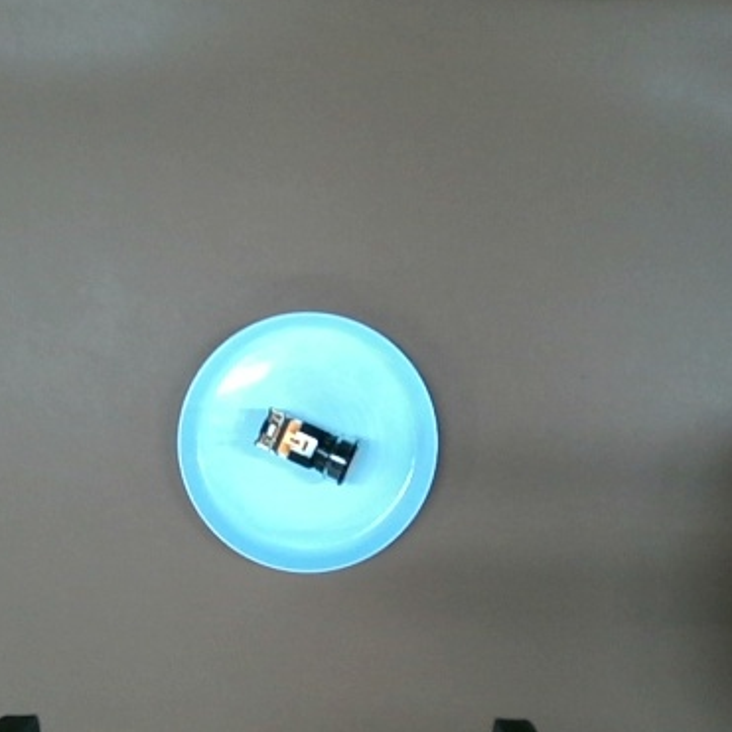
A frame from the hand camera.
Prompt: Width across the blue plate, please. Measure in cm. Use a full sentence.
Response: The blue plate measures 18.7 cm across.

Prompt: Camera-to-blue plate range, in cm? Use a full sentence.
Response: The blue plate lies at roughly 55.5 cm from the camera.

